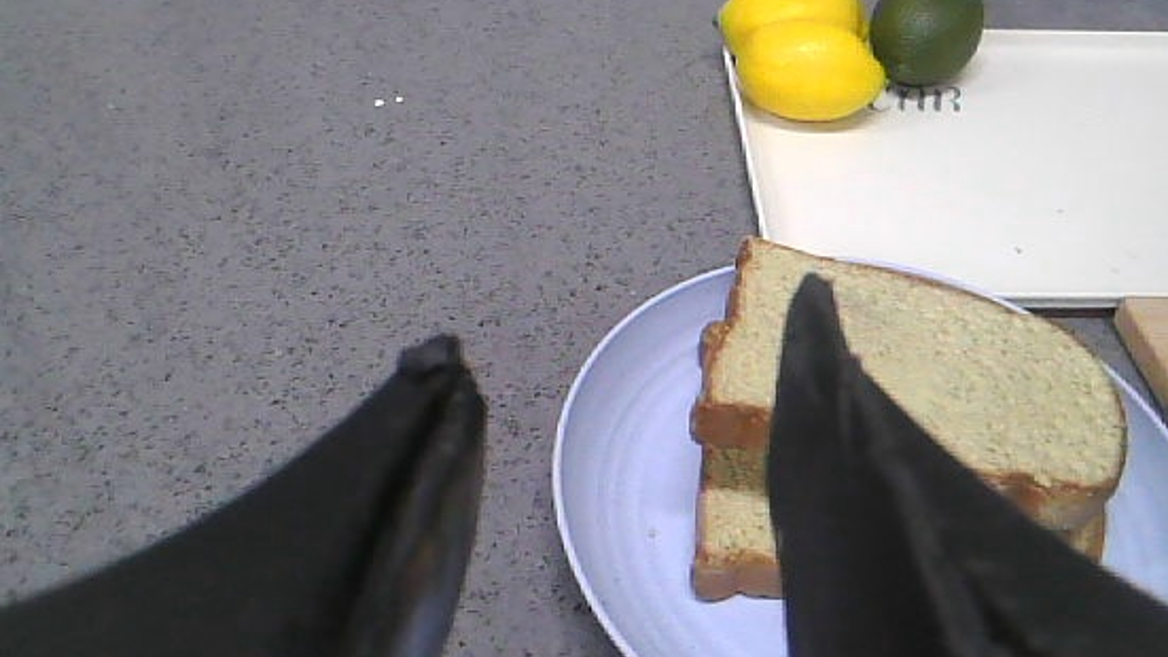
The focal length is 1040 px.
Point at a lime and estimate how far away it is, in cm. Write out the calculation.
Position in the image: (929, 11)
Opposite edges: (872, 25), (982, 25)
Apparent size = 982 - 872 = 110 px
True size ≈ 6.4 cm
Distance = focal length · true size / apparent size = 1040 · 6.4 / 110 = 60.5 cm
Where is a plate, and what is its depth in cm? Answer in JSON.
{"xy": [628, 458], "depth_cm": 38.7}
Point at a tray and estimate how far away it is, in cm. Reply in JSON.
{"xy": [1090, 170], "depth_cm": 57.4}
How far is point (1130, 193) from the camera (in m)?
0.557
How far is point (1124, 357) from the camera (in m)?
0.455
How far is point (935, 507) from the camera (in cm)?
8.3
